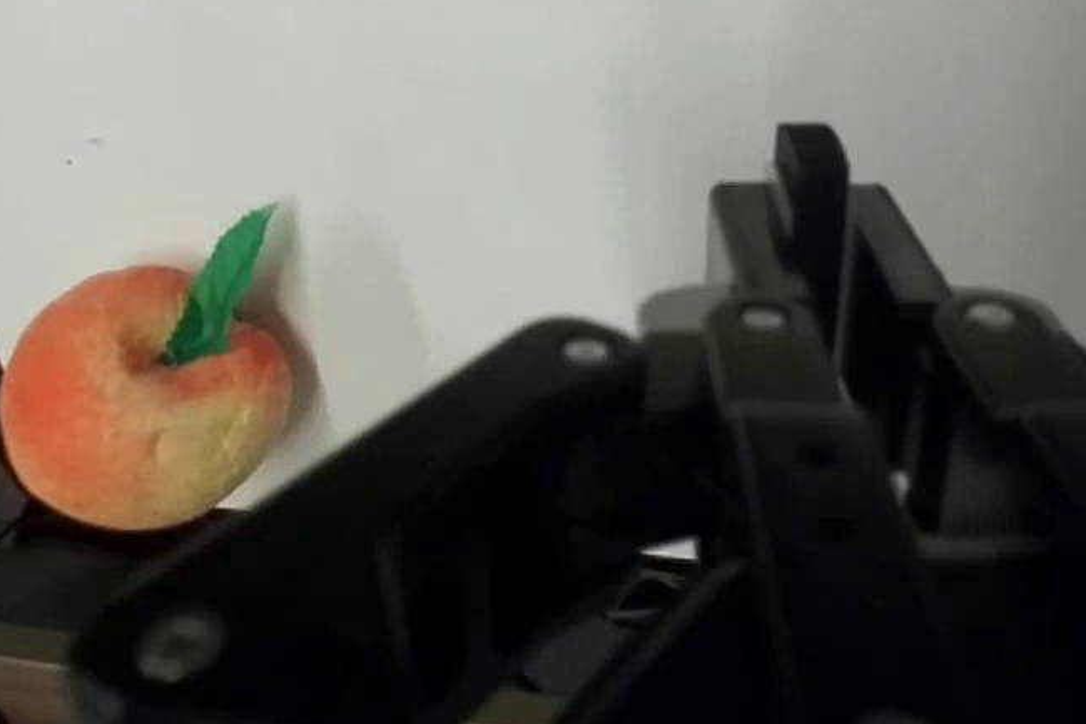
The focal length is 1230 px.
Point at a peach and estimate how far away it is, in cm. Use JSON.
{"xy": [144, 435], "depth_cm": 31.3}
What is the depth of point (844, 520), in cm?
8.9
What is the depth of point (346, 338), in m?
0.36
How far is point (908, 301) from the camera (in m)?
0.14
